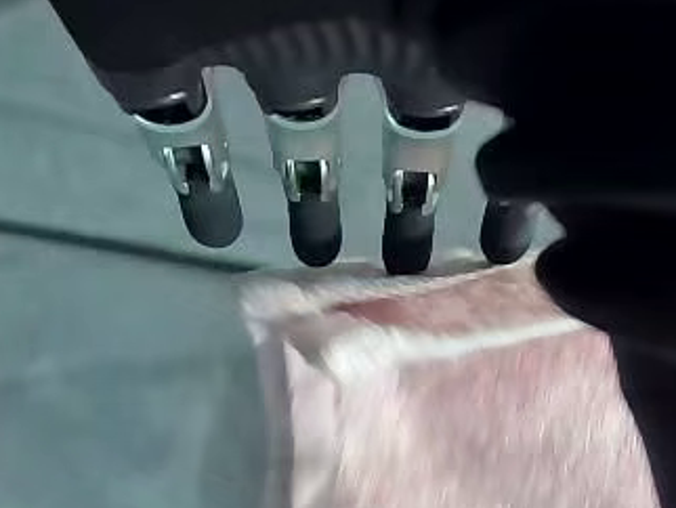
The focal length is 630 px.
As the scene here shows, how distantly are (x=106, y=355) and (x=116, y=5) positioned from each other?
26.6 centimetres

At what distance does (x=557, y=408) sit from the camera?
19.7 centimetres

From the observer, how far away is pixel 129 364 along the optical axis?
0.327 metres

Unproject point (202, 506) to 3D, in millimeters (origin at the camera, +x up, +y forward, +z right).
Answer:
(-131, 320, -70)

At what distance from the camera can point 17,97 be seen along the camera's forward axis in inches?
13.12

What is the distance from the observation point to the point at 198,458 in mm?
318

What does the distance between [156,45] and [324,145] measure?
0.249 ft

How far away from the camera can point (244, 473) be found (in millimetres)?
309

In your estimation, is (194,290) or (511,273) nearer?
(511,273)

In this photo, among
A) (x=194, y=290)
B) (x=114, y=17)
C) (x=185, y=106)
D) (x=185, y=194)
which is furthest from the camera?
(x=194, y=290)

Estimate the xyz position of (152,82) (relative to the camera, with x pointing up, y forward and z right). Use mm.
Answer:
(29, 116, -32)

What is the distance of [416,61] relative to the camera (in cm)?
8.7

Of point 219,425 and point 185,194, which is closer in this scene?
point 185,194

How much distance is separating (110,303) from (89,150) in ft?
0.245

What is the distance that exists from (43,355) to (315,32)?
310 mm

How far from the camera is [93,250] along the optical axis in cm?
32.7

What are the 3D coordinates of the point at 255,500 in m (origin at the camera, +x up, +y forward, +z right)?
(-0.124, 0.308, -0.041)

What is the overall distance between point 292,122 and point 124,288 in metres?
0.192

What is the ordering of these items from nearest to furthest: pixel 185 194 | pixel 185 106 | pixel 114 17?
pixel 114 17 < pixel 185 106 < pixel 185 194

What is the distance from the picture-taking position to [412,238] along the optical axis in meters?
0.192

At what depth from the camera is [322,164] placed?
0.180 m

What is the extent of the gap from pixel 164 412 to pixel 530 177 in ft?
0.961

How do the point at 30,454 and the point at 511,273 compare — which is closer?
the point at 511,273
